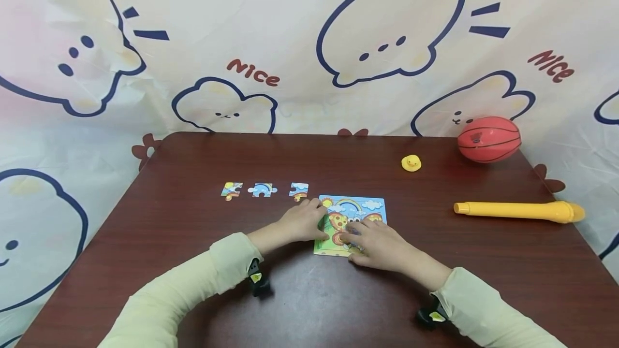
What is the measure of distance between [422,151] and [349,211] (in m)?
0.285

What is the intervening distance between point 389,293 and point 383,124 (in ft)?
1.473

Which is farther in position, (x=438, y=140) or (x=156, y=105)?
(x=438, y=140)

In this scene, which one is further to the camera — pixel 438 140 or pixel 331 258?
pixel 438 140

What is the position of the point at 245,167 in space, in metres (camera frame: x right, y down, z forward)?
(-0.182, -0.019, 0.600)

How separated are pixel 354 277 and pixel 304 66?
18.18 inches

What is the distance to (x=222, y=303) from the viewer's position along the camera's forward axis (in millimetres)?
398

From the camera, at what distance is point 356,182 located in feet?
1.838

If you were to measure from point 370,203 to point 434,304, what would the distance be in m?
0.237

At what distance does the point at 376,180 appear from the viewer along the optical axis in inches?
22.20

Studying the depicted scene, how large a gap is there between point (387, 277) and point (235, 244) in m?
0.278

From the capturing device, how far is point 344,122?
640 mm

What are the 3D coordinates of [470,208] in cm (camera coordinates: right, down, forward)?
(32.4, 7.8, 48.2)

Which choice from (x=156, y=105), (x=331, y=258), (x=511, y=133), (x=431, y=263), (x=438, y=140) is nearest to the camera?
(x=431, y=263)

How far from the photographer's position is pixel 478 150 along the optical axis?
531 millimetres

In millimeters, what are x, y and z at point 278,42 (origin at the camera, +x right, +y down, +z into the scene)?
(-65, -263, 414)

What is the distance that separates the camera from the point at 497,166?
58.8cm

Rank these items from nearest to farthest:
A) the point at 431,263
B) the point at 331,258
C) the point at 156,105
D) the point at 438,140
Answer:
the point at 431,263
the point at 331,258
the point at 156,105
the point at 438,140

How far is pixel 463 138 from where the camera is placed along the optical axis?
566 mm

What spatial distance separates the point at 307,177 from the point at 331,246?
0.196m

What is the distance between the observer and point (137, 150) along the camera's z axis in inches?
22.94

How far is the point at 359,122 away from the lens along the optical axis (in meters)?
0.635
